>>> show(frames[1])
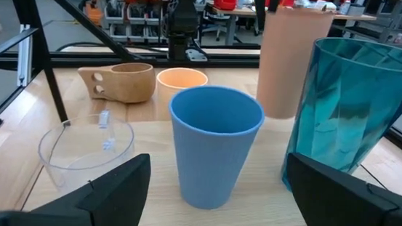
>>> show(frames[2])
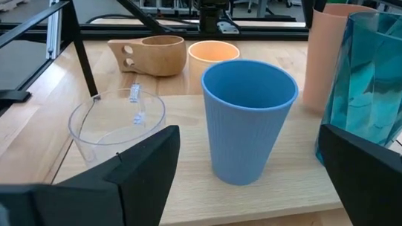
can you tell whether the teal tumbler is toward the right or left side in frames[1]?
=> right
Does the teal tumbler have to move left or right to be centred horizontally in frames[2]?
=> left
